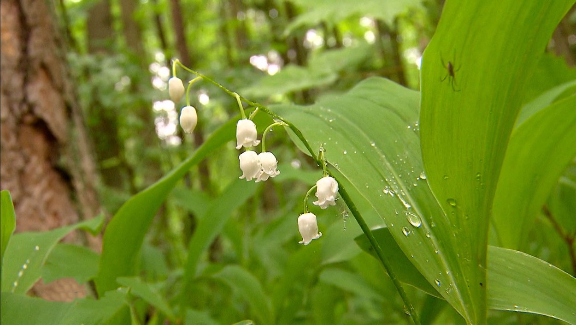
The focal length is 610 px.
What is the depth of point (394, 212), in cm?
18.3
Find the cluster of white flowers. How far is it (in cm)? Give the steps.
Location: (261, 159)
Endpoints: (168, 83), (325, 207)
Span in the image = sqrt((325 - 168)**2 + (207 - 83)**2) = 200 px
Actual span ~ 6.2 cm
Depth = focal length * actual span / span in the image = 610 * 6.2 / 200 = 18.9 cm
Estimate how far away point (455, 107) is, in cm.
18.2
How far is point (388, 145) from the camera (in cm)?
20.0
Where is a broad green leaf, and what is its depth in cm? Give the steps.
Location: (386, 171)
Endpoints: (339, 97), (465, 313)
Span in the image = sqrt((465 - 339)**2 + (313 - 97)**2) = 250 px
Actual span ~ 7.9 cm
Depth = focal length * actual span / span in the image = 610 * 7.9 / 250 = 19.3 cm
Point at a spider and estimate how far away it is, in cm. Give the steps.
Location: (450, 73)
Endpoints: (440, 53), (456, 90)
Span in the image = sqrt((456 - 440)**2 + (90 - 53)**2) = 40 px
Actual span ~ 1.1 cm
Depth = focal length * actual span / span in the image = 610 * 1.1 / 40 = 16.8 cm
